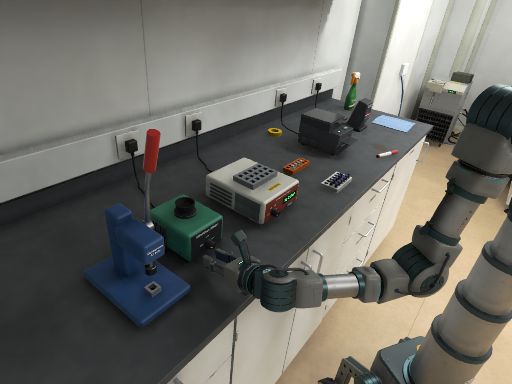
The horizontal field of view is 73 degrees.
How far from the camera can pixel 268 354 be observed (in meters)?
1.166

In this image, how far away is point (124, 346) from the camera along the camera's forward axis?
2.205 feet

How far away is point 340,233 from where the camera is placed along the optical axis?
4.324 feet

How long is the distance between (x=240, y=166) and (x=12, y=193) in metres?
0.651

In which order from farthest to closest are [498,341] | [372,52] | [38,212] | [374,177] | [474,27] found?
[474,27], [372,52], [498,341], [374,177], [38,212]

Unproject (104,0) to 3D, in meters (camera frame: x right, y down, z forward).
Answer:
(-0.417, -0.527, 0.945)

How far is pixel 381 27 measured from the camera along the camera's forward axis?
215.3 centimetres

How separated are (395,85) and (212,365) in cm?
247.2

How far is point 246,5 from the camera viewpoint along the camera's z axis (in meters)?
1.383

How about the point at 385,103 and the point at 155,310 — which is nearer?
the point at 155,310

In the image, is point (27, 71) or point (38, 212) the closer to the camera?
point (27, 71)

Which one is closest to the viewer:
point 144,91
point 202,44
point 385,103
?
point 144,91

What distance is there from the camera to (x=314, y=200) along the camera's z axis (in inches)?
46.92

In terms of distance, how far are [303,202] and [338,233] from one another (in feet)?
0.740

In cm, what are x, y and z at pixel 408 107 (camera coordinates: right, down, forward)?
(189.8, -105.2, 427.1)

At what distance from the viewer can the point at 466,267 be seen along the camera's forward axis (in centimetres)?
226.8

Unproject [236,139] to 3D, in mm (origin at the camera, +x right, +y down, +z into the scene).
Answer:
(-90, -243, 1591)

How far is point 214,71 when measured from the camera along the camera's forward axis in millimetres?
1381

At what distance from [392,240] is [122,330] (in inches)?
84.63

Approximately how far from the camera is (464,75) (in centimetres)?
383.6

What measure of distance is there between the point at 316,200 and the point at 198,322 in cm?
62.0

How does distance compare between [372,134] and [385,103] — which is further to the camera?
[385,103]

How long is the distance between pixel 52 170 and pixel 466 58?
4.738 meters
